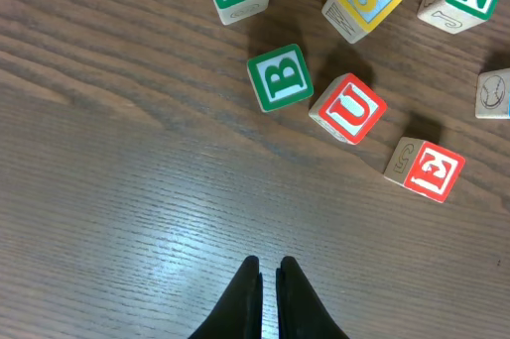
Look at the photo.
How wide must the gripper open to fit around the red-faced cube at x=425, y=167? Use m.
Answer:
0.04 m
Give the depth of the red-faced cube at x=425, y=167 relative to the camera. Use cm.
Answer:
19 cm.
